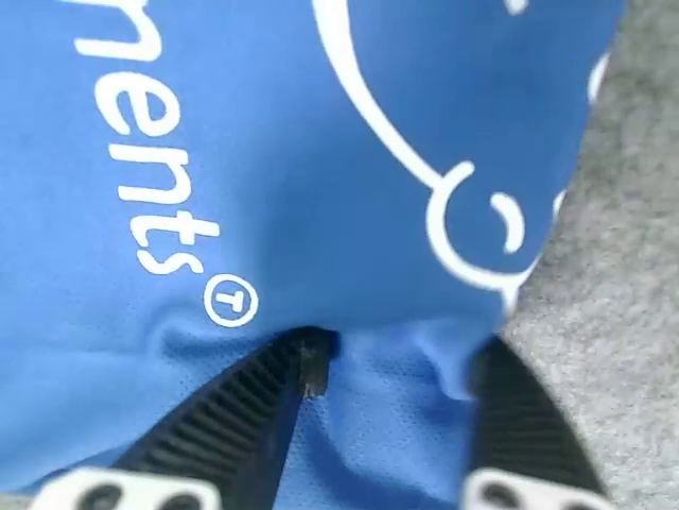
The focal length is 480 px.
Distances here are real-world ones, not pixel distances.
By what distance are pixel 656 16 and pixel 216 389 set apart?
109 millimetres

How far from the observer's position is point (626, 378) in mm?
128

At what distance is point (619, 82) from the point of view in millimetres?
91

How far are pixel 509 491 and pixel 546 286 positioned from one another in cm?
5.2

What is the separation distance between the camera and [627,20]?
0.282 ft

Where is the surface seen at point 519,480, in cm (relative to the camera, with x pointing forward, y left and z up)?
(7.8, -2.7, -3.6)

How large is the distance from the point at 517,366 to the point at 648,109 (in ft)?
0.193

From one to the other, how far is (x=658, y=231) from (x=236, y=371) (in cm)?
9.8

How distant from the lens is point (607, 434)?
138 millimetres

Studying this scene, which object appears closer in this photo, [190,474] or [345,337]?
[190,474]

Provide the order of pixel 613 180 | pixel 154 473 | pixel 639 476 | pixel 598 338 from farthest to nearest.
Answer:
pixel 639 476
pixel 598 338
pixel 613 180
pixel 154 473

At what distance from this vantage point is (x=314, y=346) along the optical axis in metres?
0.115

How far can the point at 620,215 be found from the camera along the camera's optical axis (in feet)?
0.341

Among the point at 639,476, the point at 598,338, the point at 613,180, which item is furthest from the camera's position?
the point at 639,476

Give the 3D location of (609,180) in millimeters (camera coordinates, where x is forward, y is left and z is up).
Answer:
(100, -54, 16)

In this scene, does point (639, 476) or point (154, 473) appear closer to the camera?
point (154, 473)

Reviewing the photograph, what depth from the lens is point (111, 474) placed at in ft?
0.239

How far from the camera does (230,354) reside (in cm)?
11.7

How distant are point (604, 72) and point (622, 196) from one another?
2.7cm

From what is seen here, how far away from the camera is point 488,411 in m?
0.094

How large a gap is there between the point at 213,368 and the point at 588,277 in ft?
0.301

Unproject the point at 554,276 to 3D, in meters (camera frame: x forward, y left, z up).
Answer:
(0.111, -0.047, -0.005)

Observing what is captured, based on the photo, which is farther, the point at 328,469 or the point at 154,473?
the point at 328,469
